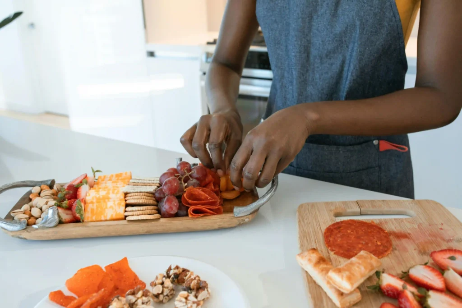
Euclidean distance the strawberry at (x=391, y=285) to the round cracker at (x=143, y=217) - 33.9 centimeters
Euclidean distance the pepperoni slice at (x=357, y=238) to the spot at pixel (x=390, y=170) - 28.6 centimeters
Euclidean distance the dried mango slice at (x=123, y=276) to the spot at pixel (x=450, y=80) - 54.1 centimeters
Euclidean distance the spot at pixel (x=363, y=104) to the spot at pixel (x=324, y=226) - 19.5 centimeters
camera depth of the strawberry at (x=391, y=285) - 70.8 centimeters
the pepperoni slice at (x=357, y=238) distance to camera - 80.9 centimeters
